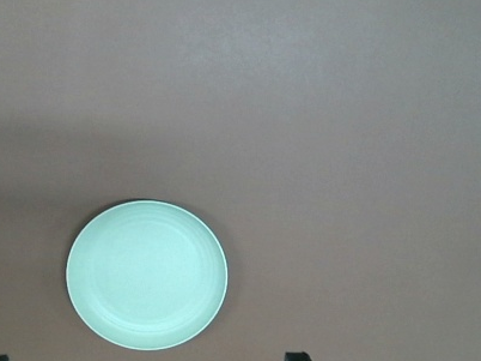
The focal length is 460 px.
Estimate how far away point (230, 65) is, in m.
0.598
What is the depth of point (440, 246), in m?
0.660
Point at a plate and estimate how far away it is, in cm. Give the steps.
Pixel: (147, 274)
Endpoints: (67, 275), (226, 275)
Size in the image = 226 − 67 = 159 px
Real size ≈ 22.2 cm
Depth = focal length × real size ÷ size in the image = 460 × 22.2 ÷ 159 = 64.2 cm
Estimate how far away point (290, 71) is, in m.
0.600
